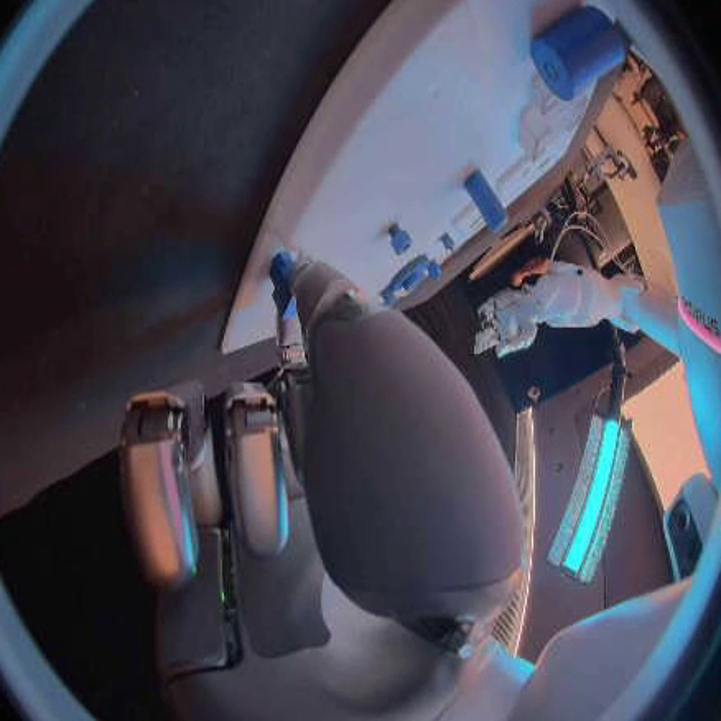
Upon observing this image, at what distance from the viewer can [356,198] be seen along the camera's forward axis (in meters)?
0.09

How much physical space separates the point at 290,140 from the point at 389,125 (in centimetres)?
3.8

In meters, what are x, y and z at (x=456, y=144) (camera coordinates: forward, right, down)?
(0.090, 0.052, -0.090)

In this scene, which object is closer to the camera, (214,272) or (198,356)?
(214,272)

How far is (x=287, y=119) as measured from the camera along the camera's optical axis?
6.0cm

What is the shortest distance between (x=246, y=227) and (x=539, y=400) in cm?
336.1

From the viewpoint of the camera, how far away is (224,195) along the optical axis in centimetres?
6.9

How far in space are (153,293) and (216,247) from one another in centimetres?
3.8

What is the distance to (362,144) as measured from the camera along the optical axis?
0.07 metres

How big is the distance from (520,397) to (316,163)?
3294 millimetres

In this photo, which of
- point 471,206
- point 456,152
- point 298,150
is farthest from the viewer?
point 471,206

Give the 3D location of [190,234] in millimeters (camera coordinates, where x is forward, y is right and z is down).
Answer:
(71, -71, -43)

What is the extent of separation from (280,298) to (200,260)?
4.6 centimetres

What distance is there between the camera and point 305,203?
0.258 feet

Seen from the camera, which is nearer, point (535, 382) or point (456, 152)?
point (456, 152)

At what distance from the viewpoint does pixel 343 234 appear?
11.4 centimetres

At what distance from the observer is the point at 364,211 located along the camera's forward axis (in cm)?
10.6

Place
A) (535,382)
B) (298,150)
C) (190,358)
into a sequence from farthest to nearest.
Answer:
(535,382), (190,358), (298,150)

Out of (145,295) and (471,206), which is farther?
(471,206)

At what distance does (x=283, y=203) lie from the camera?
83mm

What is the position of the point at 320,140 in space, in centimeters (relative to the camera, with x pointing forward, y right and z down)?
(6.5, -1.3, -6.4)

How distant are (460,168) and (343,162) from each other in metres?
0.09

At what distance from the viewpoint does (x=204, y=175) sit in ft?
0.19
